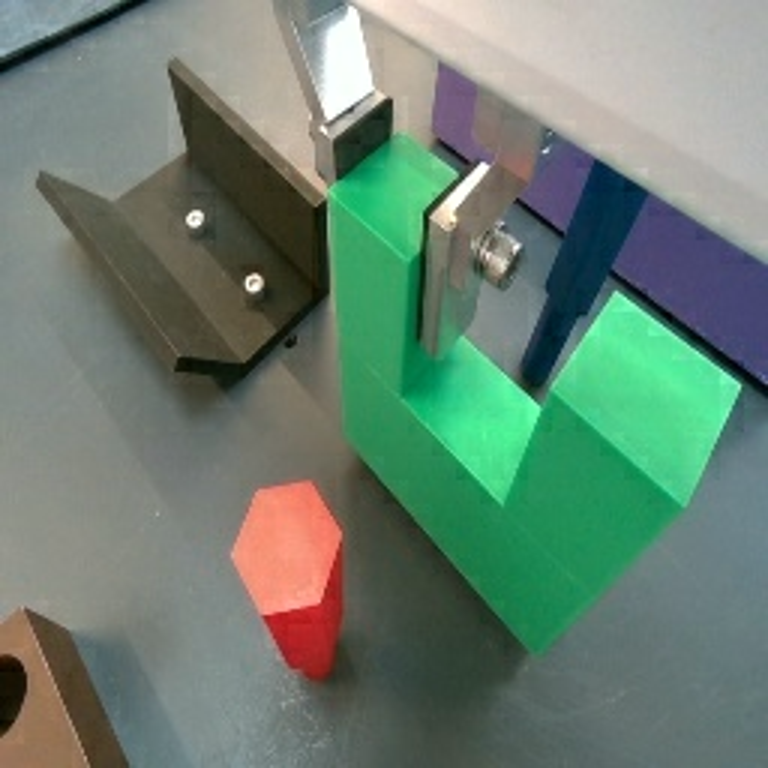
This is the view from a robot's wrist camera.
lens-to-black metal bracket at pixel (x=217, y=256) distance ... 25.2 cm
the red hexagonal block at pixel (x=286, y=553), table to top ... 10.0 cm
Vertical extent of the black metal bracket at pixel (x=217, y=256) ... 4.9 cm
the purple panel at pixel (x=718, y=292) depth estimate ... 22.9 cm
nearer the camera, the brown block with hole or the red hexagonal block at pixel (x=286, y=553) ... The red hexagonal block
